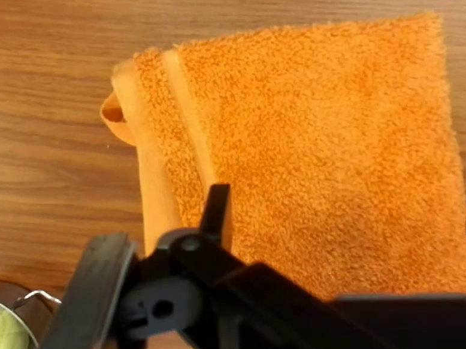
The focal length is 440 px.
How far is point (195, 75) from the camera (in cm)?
25.3
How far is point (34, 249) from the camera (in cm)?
30.2
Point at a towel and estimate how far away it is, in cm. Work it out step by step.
Pixel: (296, 112)
Endpoints: (141, 191), (458, 150)
Size in the image = sqrt((458 - 141)**2 + (191 - 150)**2) = 320 px
Physical size ~ 18.5 cm
Depth = focal length * physical size / size in the image = 440 * 18.5 / 320 = 25.4 cm
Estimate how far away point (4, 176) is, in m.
0.297
